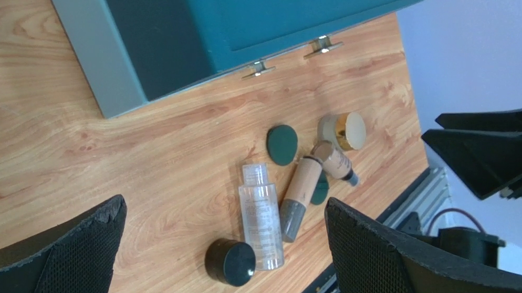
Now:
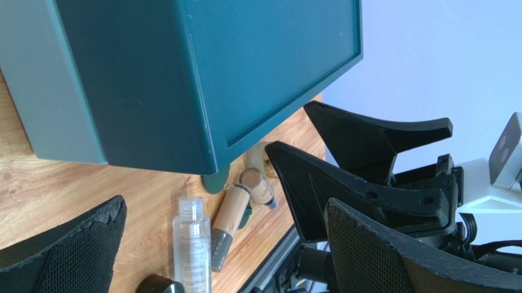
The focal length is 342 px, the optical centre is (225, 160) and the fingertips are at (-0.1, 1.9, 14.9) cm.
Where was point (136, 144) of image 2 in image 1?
[161, 72]
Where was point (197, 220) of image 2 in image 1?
[261, 183]
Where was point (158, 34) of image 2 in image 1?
out of view
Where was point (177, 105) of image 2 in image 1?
[178, 19]
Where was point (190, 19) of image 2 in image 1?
out of view
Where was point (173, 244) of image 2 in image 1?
[241, 211]
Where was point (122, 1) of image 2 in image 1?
out of view
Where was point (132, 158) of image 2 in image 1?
[161, 87]
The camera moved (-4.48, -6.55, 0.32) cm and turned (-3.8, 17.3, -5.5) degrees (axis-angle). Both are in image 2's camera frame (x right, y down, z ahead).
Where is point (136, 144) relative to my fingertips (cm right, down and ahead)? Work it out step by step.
Same point in image 1: (161, 72)
Lens distortion: small
With the camera's turn undone = (161, 72) rotated by (3.8, -17.3, 5.5) degrees = (53, 24)
Shift in y = 24 - 144 = -120 px
Pixels from centre = 24 - 160 = -136 px
Depth = (focal length × move down - pixels from centre × move ahead) / shift = (342 × (-6.55) - (-136) × 0.32) / (-120) = (-2240.1 - (-43.52)) / (-120) = -2196.58 / (-120) = 18.3 cm
Right of the camera = (x - centre x) × depth / focal length = (136 - 225) × 18.3 / 342 = -4.8 cm
Down from the camera = (y - centre y) × depth / focal length = (144 - 160) × 18.3 / 342 = -0.9 cm
Offset = (right, down, depth) - fingertips = (-4.8, -0.9, 18.3) - (-0.1, 1.9, 14.9) = (-4.7, -2.8, 3.4) cm
Between the fingers? no
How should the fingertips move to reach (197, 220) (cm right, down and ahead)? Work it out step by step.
Same point in image 1: (261, 183)
Lens distortion: small
With the camera's turn undone = (261, 183) rotated by (3.8, -17.3, 5.5) degrees = (156, 159)
Shift in y = 159 - 220 = -61 px
Pixels from centre = 159 - 160 = -1 px
Depth = (focal length × move down - pixels from centre × move ahead) / shift = (342 × (-6.55) - (-1) × 0.32) / (-61) = (-2240.1 - (-0.32)) / (-61) = -2239.78 / (-61) = 36.7 cm
Right of the camera = (x - centre x) × depth / focal length = (197 - 225) × 36.7 / 342 = -3.0 cm
Down from the camera = (y - centre y) × depth / focal length = (220 - 160) × 36.7 / 342 = 6.4 cm
Offset = (right, down, depth) - fingertips = (-3.0, 6.4, 36.7) - (-0.1, 1.9, 14.9) = (-2.9, 4.5, 21.8) cm
Between the fingers? no
